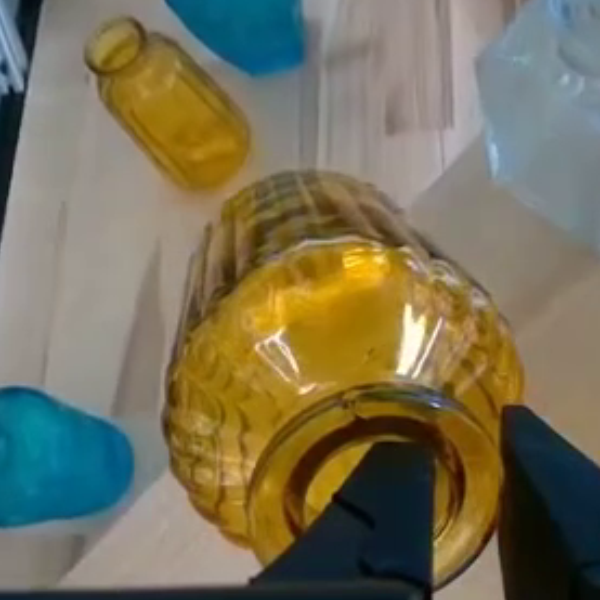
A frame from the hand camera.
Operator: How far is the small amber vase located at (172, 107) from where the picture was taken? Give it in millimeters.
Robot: roughly 396 mm
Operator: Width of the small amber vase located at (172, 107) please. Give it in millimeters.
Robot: roughly 55 mm
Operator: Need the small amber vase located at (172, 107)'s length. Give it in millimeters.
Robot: roughly 114 mm
